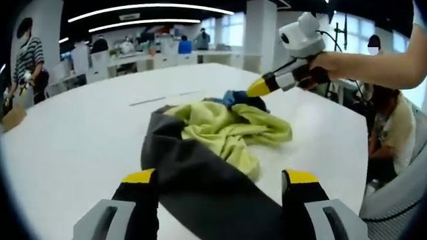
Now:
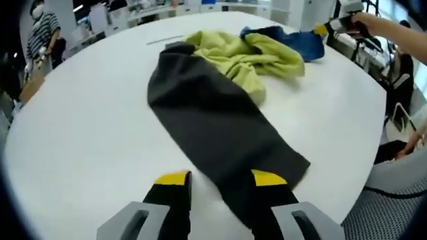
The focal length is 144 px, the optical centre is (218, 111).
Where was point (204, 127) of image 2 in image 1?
[210, 212]
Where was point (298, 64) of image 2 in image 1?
[287, 131]
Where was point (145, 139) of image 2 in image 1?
hidden
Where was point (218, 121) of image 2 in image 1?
[222, 205]
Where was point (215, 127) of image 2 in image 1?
[220, 211]
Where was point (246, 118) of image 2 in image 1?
[247, 197]
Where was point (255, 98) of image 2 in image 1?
[252, 176]
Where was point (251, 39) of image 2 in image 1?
[238, 109]
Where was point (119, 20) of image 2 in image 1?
[99, 64]
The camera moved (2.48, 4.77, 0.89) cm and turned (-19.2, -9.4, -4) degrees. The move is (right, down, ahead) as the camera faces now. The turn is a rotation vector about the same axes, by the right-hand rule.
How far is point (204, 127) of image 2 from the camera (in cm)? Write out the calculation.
Same point in image 1: (210, 212)
Lens distortion: too large to triangulate
Depth by eye ≈ 15.7 cm
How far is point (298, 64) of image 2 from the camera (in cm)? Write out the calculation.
Same point in image 1: (287, 131)
Lens distortion: too large to triangulate
Depth by eye ≈ 20.1 cm
